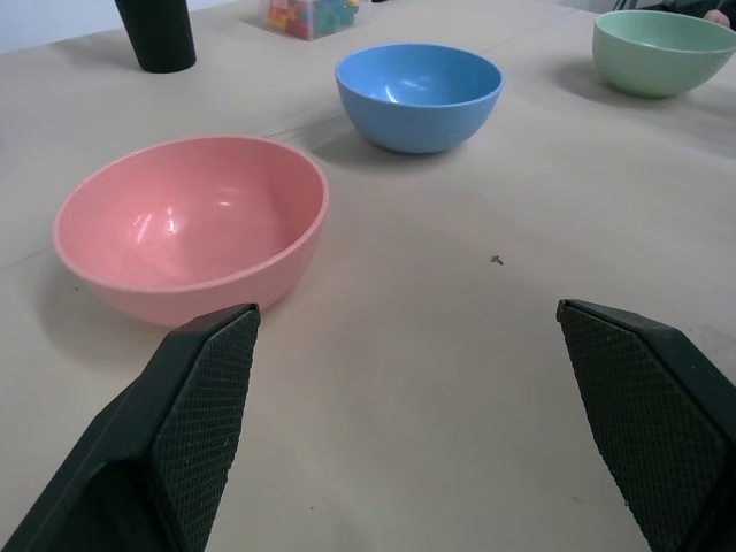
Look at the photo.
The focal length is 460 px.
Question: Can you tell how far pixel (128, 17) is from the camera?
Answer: It's roughly 19.2 in from the lens.

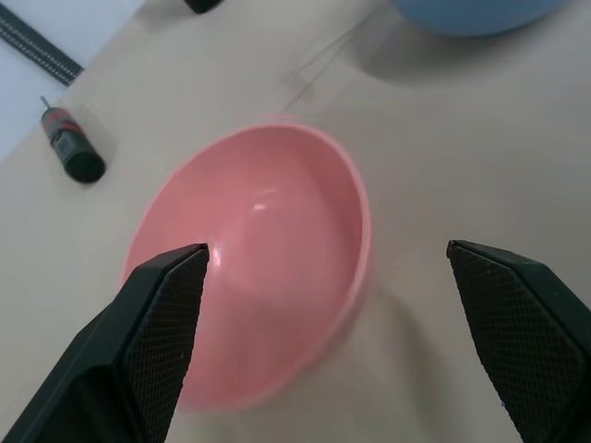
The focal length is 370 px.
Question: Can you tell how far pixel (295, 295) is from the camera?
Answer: It's roughly 7.8 in from the lens.

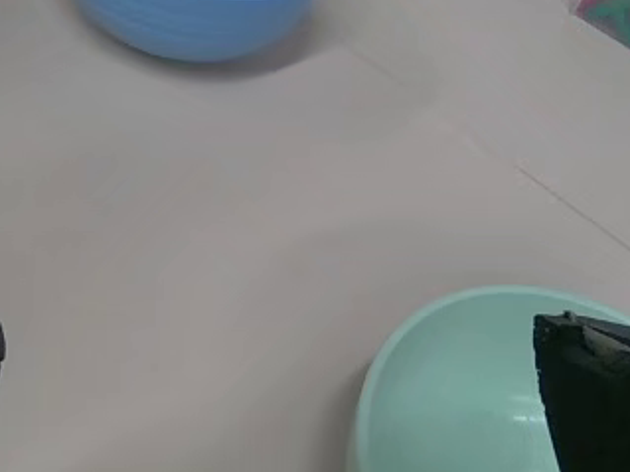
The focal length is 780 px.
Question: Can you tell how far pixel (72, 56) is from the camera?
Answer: It's roughly 13.6 in from the lens.

